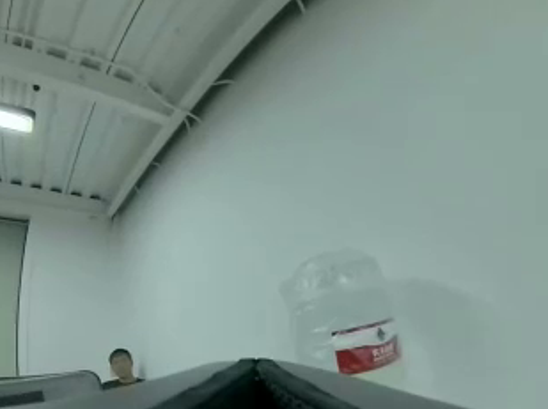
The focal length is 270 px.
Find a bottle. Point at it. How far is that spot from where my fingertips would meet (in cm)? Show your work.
Where the fingertips would meet: pixel (247, 351), depth ≈ 10.7 cm
Bottle: pixel (339, 298), depth ≈ 58.4 cm
Ahead = object depth − fingertip depth = 58.4 − 10.7 = 47.7 cm
Right of the fingertips ≈ 17.8 cm
Down from the fingertips ≈ 11.1 cm
Distance = √(ahead² + right² + down²) = √(47.7² + 17.8² + 11.1²) = 52.1 cm
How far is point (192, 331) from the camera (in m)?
1.476
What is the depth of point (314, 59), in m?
1.100
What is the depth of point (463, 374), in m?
0.544
